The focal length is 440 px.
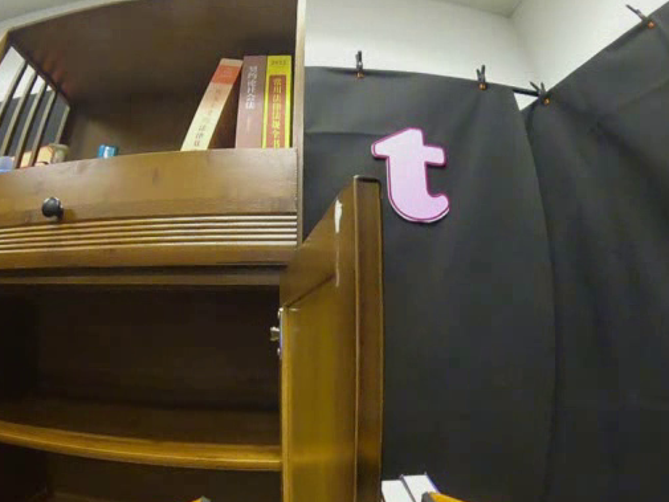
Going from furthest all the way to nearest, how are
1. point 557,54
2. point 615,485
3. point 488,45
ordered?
point 488,45 > point 557,54 > point 615,485

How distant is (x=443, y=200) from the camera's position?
3.632 feet

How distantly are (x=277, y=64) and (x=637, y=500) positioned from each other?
4.134 feet

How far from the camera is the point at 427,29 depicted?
2.114 metres

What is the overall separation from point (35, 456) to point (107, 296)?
0.456 meters

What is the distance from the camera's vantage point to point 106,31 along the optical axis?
0.661 meters

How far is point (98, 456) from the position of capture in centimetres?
37.5

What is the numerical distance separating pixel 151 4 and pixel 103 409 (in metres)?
0.852

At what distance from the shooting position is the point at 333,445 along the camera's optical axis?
18.4 cm

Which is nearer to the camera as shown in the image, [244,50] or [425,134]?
[244,50]

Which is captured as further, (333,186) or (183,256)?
(333,186)

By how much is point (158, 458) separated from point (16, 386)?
52.7cm

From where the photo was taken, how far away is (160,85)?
900 millimetres

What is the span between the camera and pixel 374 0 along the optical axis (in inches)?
85.34

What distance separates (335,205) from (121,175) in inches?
14.77

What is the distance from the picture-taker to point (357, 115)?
3.885 feet

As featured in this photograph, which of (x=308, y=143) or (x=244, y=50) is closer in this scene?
(x=244, y=50)

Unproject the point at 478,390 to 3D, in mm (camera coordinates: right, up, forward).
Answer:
(363, -378, 946)

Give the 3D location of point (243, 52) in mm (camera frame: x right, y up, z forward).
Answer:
(-186, 495, 810)

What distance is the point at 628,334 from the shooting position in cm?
77.7

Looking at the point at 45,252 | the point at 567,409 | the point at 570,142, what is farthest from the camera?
the point at 570,142

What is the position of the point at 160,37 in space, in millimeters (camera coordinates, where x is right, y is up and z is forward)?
(-343, 518, 723)

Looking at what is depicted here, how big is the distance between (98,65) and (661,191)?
4.264ft
